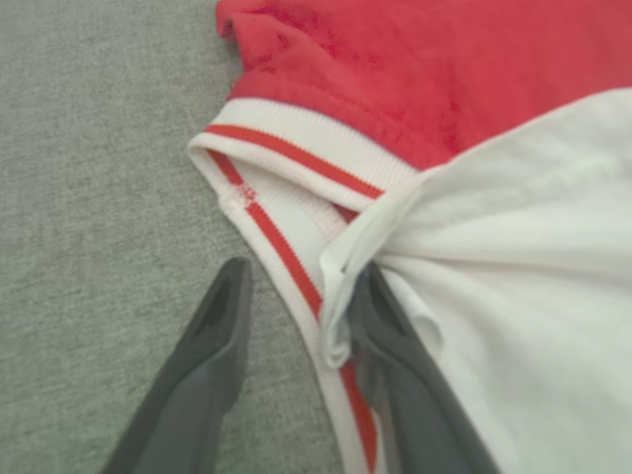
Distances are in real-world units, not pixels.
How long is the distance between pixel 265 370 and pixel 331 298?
2.0cm

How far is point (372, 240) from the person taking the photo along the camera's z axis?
0.323 feet

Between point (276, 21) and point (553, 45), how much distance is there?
0.079 m

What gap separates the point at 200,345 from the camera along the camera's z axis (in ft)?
0.256

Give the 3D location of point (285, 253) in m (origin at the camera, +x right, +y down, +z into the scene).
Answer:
(-0.007, 0.004, 0.104)

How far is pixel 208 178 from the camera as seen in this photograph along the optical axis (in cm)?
11.5

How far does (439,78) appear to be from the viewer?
0.123 meters

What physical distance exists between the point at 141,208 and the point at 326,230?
0.154 feet

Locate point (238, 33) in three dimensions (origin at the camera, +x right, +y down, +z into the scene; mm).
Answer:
(-22, -57, 127)

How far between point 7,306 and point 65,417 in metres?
0.031

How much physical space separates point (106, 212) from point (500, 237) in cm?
9.3

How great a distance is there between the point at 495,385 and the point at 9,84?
158 mm

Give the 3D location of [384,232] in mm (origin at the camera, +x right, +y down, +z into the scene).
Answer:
(15, -1, 100)

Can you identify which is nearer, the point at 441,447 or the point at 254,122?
the point at 441,447

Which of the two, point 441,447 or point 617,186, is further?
point 617,186

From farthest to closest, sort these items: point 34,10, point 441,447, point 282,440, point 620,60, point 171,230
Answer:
point 34,10, point 620,60, point 171,230, point 282,440, point 441,447

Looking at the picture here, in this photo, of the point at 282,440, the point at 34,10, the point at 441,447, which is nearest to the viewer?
the point at 441,447

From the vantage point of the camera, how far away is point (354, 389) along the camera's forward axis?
90 millimetres

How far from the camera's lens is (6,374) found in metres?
0.092

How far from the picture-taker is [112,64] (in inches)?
5.49

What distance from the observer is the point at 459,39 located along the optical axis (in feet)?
0.425

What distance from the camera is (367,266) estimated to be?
0.098 m

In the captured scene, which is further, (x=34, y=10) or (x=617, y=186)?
(x=34, y=10)
